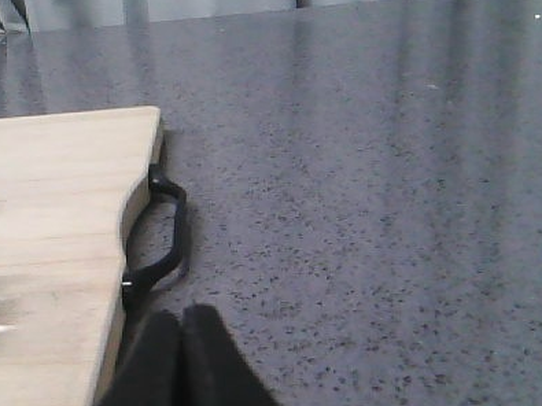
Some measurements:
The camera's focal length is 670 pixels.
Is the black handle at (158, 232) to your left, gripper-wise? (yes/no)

Yes.

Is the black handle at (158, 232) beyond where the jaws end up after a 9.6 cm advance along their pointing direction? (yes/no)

Yes.

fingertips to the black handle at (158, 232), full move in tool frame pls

1.2 cm left, 6.6 cm down, 18.8 cm forward.

